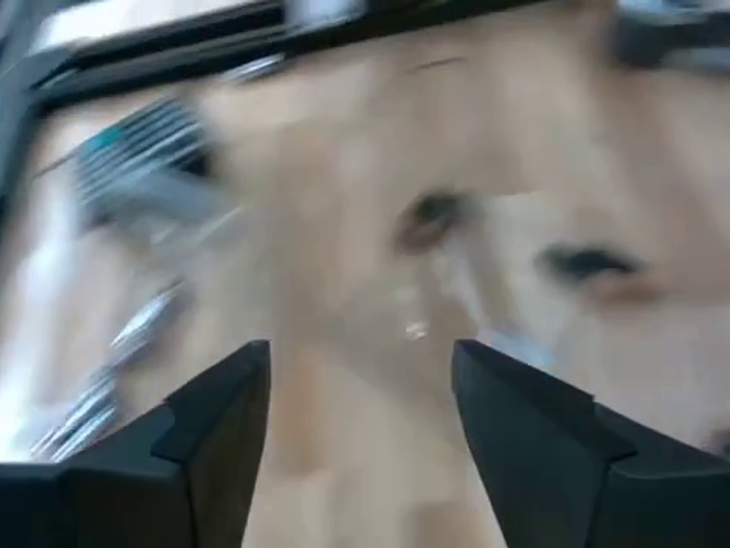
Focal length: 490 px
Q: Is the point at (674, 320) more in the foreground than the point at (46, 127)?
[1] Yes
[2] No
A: [1] Yes
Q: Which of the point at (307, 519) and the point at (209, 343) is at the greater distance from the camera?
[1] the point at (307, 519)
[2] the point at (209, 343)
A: [2] the point at (209, 343)
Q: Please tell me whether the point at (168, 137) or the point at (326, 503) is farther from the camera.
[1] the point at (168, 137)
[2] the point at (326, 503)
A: [1] the point at (168, 137)
